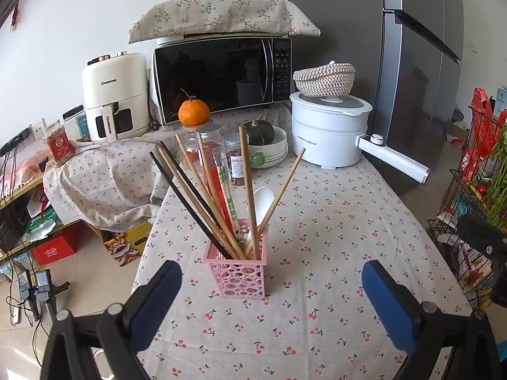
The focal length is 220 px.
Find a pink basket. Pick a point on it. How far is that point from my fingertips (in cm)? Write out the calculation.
Where the fingertips would meet: at (270, 257), depth ≈ 13.1 cm
Pink basket: at (240, 279), depth ≈ 26.8 cm
Ahead = object depth − fingertip depth = 26.8 − 13.1 = 13.7 cm
Right of the fingertips ≈ -4.0 cm
Down from the fingertips ≈ 6.7 cm
Distance = √(ahead² + right² + down²) = √(13.7² + (-4.0)² + 6.7²) = 15.8 cm
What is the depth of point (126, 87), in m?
0.48
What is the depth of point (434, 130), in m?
0.81
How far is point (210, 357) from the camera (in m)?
0.22
